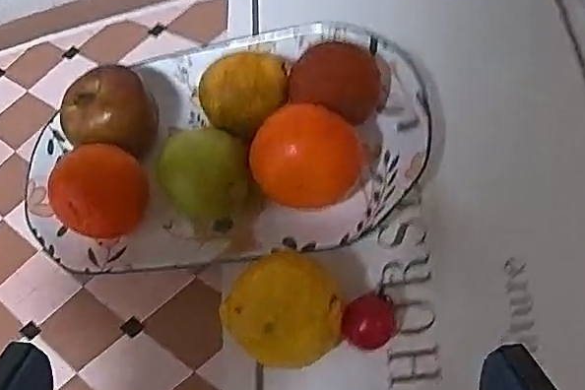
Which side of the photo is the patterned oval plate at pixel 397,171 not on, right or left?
left
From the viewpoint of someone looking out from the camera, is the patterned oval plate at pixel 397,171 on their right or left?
right
